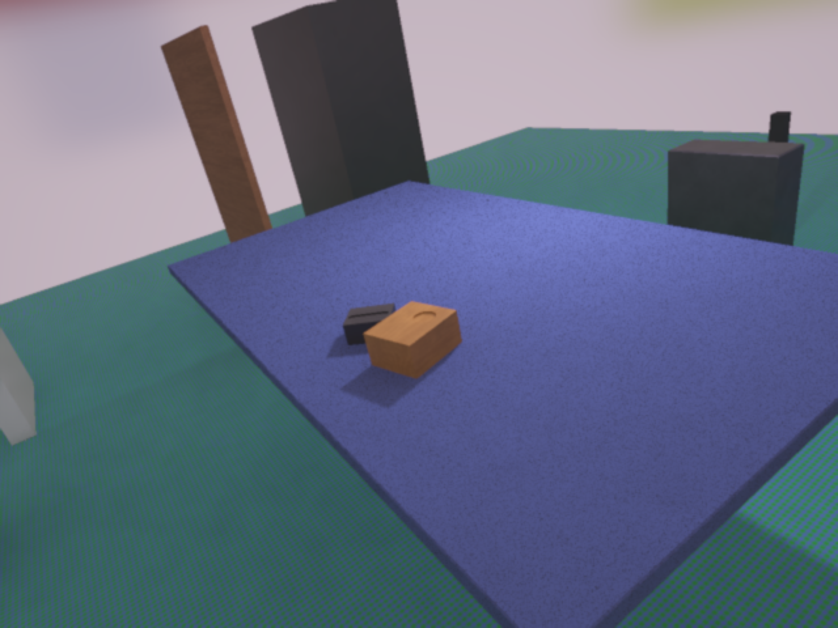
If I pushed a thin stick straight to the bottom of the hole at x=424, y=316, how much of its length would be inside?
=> Around 0.4 centimetres
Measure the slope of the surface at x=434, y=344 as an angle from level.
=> Around 90°
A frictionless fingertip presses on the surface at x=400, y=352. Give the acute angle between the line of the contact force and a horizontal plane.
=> Around 0°
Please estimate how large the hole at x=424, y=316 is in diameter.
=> Around 3.9 centimetres
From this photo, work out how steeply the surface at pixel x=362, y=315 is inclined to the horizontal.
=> Around 0°
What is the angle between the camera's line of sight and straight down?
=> Around 64°
